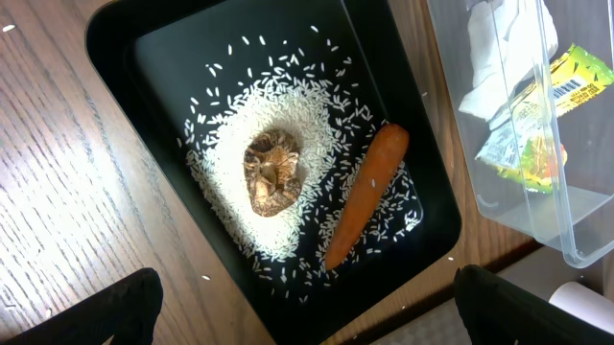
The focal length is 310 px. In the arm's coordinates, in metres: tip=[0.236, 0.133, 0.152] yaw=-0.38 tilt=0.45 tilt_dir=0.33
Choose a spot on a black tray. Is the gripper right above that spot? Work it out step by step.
Black tray: pixel (357, 22)
Going straight down, the gripper lands at: (237, 183)
Error right in the image ≈ 0.096 m
Error up in the image ≈ 0.127 m
Image right, in the arm's axes = (cos(yaw), sin(yaw)) = (cos(-0.38), sin(-0.38)) = (0.929, -0.371)
Image up, in the arm's axes = (-sin(yaw), cos(yaw)) = (0.371, 0.929)
Move = error right × image right + error up × image up = 0.096 × (0.929, -0.371) + 0.127 × (0.371, 0.929) = (0.136, 0.082) m
New position = tip + move = (0.236, 0.133) + (0.136, 0.082) = (0.372, 0.215) m
Length of the move = √(0.136² + 0.082²) = 0.159 m
Lined up (within 0.02 m)? 0.159 ≥ 0.02, so no
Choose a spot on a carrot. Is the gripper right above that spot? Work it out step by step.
Carrot: pixel (382, 159)
Going straight down, the gripper lands at: (237, 183)
Error right in the image ≈ 0.112 m
Error up in the image ≈ 0.018 m
Image right, in the arm's axes = (cos(yaw), sin(yaw)) = (cos(-0.38), sin(-0.38)) = (0.929, -0.371)
Image up, in the arm's axes = (-sin(yaw), cos(yaw)) = (0.371, 0.929)
Move = error right × image right + error up × image up = 0.112 × (0.929, -0.371) + 0.018 × (0.371, 0.929) = (0.111, -0.025) m
New position = tip + move = (0.236, 0.133) + (0.111, -0.025) = (0.347, 0.108) m
Length of the move = √(0.111² + (-0.025)²) = 0.114 m
Lined up (within 0.02 m)? 0.114 ≥ 0.02, so no
